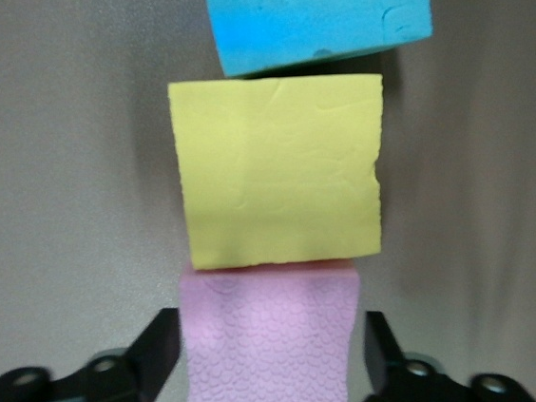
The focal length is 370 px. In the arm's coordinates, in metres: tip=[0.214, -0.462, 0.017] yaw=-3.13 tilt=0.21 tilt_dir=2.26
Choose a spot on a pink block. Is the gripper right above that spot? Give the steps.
Pink block: at (265, 345)
Where the gripper would land: (272, 335)
Error right in the image ≈ -0.004 m
Error up in the image ≈ 0.020 m, ignoring height (the point only appears below the landing spot because of the viewpoint)
Image right, in the arm's axes = (cos(yaw), sin(yaw)) = (cos(-3.13), sin(-3.13)) = (-1.000, -0.012)
Image up, in the arm's axes = (-sin(yaw), cos(yaw)) = (0.012, -1.000)
Move = error right × image right + error up × image up = -0.004 × (-1.000, -0.012) + 0.020 × (0.012, -1.000) = (0.004, -0.020) m
Goal = tip + move = (0.214, -0.462) + (0.004, -0.020) = (0.218, -0.482) m
Distance to move = √(0.004² + (-0.020)²) = 0.02040 m
Lined up (within 0.02 m)? 0.02040 ≥ 0.02, so no
